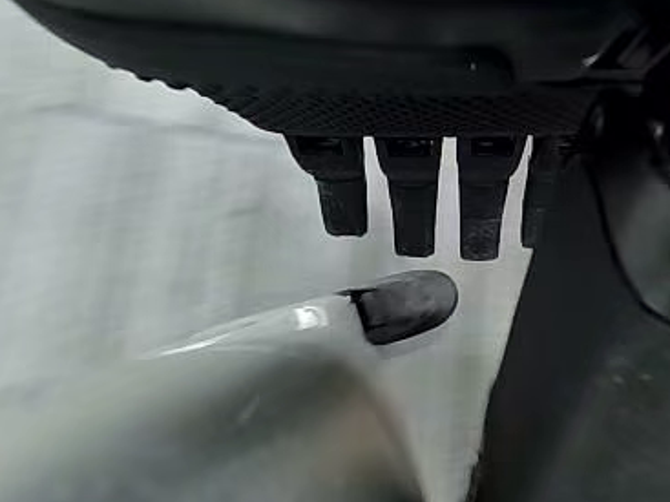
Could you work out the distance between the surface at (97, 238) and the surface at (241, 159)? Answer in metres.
0.165
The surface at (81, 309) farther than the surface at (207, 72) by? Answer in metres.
0.564
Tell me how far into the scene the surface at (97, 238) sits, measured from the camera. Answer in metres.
0.647
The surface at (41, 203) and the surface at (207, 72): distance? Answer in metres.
0.643
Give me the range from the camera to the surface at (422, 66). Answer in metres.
0.060
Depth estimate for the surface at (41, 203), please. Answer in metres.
0.651
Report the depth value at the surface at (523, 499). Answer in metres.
0.066
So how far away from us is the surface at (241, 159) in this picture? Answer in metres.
0.660
